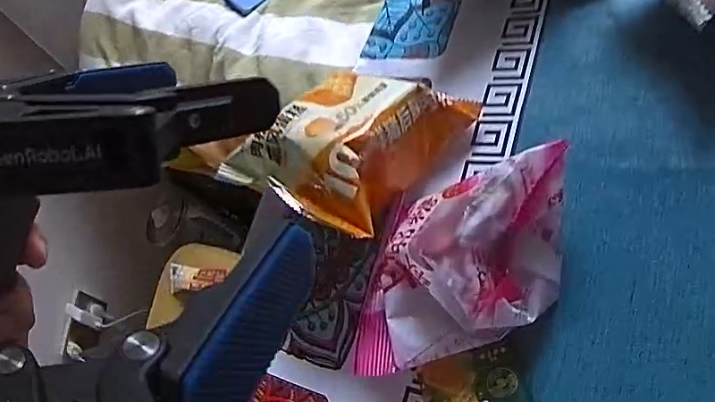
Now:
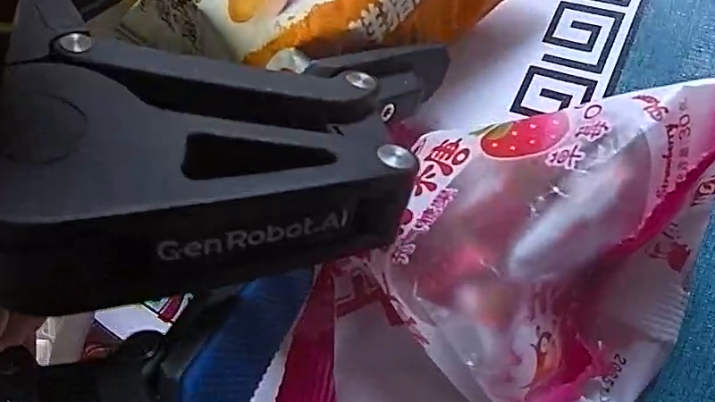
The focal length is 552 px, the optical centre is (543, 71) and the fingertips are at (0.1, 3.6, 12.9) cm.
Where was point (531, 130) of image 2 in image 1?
[463, 184]
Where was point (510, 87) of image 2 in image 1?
[458, 172]
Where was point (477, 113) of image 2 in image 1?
[442, 185]
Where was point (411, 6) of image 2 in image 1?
[400, 131]
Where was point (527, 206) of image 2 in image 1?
[463, 214]
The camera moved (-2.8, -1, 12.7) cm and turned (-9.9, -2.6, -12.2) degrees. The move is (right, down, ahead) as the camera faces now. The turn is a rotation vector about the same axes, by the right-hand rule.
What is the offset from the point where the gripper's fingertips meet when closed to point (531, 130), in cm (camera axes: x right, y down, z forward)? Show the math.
Same point in image 1: (463, 184)
Lens distortion: too large to triangulate
Depth ≈ 11.0 cm
Right of the camera = (x - centre x) * depth / focal length = (531 - 543) * 11.0 / 552 = -0.2 cm
Down from the camera = (y - centre y) * depth / focal length = (130 - 71) * 11.0 / 552 = 1.2 cm
Offset = (right, down, depth) - fingertips = (-0.2, 1.2, 11.0) - (0.1, 3.6, 12.9) = (-0.3, -2.4, -1.9) cm
Would closing now pinch that exact spot? no
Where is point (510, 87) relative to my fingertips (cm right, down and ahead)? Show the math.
Same point in image 1: (458, 172)
Lens distortion: too large to triangulate
Depth ≈ 16.6 cm
Right of the camera = (x - centre x) * depth / focal length = (510 - 543) * 16.6 / 552 = -1.0 cm
Down from the camera = (y - centre y) * depth / focal length = (87 - 71) * 16.6 / 552 = 0.5 cm
Offset = (right, down, depth) - fingertips = (-1.0, 0.5, 16.6) - (0.1, 3.6, 12.9) = (-1.1, -3.1, 3.7) cm
Would closing now pinch that exact spot? no
